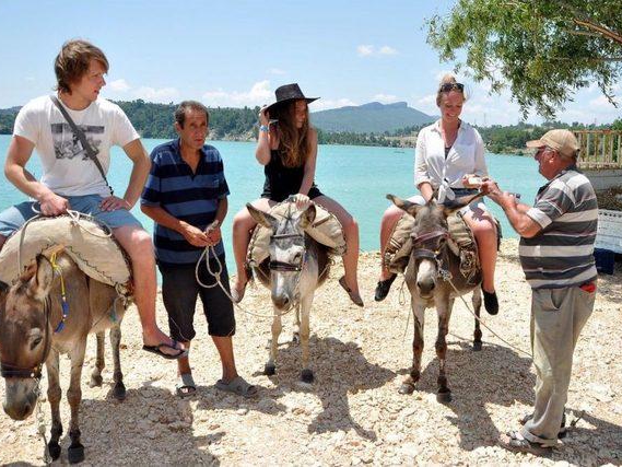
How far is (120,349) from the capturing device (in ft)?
22.5

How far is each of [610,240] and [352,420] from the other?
28.8ft

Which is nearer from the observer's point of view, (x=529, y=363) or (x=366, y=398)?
(x=366, y=398)

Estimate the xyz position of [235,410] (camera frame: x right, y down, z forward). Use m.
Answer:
(-0.78, 1.83, 5.36)

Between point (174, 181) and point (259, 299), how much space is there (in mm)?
4292

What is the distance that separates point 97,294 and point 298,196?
217 cm

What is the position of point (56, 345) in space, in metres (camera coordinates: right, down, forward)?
(-2.04, 0.89, 4.13)

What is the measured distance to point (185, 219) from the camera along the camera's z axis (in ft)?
17.0

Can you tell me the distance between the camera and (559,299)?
4.38 m

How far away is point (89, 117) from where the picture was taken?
4.39 metres

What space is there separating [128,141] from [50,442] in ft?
8.84

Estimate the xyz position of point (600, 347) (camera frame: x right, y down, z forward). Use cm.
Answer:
(392, 154, 714)

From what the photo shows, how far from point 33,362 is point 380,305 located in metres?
6.20

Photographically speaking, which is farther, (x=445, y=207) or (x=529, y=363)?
(x=529, y=363)

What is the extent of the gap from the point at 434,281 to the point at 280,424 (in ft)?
6.75

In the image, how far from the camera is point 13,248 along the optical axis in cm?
390

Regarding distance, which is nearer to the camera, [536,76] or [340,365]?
[340,365]

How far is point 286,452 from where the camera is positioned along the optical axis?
4660 millimetres

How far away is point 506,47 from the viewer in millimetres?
11236

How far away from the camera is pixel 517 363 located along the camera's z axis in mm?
6717

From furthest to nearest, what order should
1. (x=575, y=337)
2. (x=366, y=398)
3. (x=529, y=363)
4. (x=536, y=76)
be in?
(x=536, y=76) → (x=529, y=363) → (x=366, y=398) → (x=575, y=337)

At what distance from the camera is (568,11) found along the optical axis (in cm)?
1031

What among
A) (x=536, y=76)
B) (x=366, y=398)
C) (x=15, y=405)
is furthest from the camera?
(x=536, y=76)
